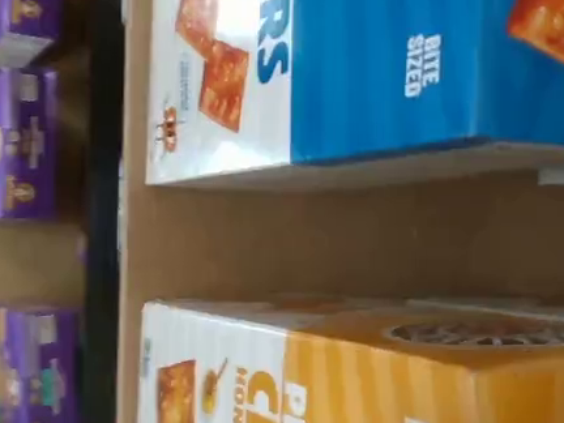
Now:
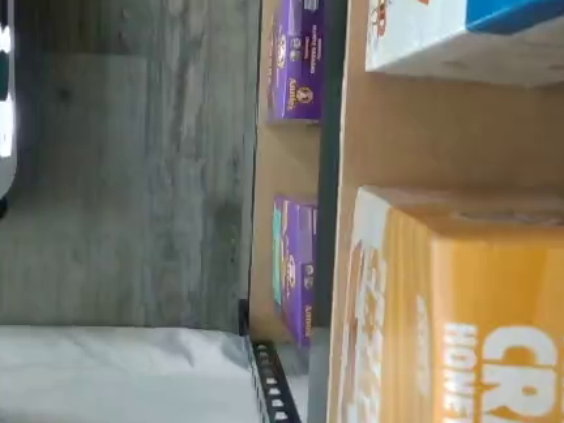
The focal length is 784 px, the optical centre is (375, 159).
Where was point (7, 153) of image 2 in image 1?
out of view
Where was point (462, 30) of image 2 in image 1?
[285, 162]
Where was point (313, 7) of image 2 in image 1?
[32, 98]
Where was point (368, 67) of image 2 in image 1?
[151, 180]
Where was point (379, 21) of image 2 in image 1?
[166, 138]
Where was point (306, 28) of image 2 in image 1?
[23, 119]
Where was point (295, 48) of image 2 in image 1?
[13, 142]
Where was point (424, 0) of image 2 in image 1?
[233, 128]
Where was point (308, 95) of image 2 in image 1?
[29, 193]
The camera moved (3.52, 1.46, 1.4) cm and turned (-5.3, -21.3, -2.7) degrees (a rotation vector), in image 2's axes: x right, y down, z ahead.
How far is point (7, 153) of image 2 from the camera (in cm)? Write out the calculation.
In image 1: out of view, so can't triangulate
Depth by eye ≈ 70.2 cm
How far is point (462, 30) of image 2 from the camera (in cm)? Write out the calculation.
In image 1: (285, 162)
Lens distortion: small
Corrected for the turn = (285, 162) rotated by (5.3, 21.3, 2.7) degrees = (584, 90)
Parallax in x = 584 - 462 = 122 px
Pixels from centre = 584 - 375 = 209 px
Depth = (focal length · move right - pixels from centre · move ahead) / parallax = (784 · 3.52 - 209 · 1.4) / 122 = (2759.68 - 292.6) / 122 = 2467.08 / 122 = 20.2 cm
